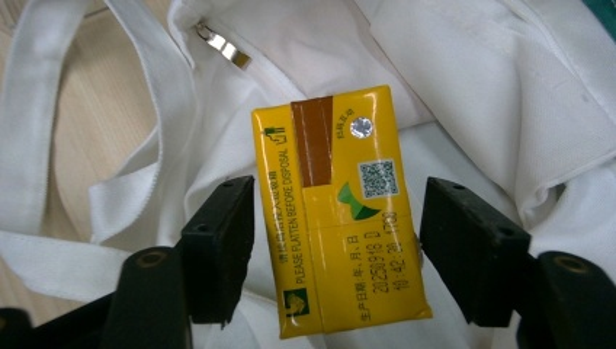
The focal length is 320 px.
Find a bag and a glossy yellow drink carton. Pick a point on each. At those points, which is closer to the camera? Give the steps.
Bag: pixel (494, 67), depth ≈ 17.0 cm
Glossy yellow drink carton: pixel (340, 236), depth ≈ 8.3 cm
Comparison: 8.3 < 17.0
Closer: glossy yellow drink carton
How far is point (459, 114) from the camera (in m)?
0.178
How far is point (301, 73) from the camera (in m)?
0.178
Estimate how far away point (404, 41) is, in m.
0.179
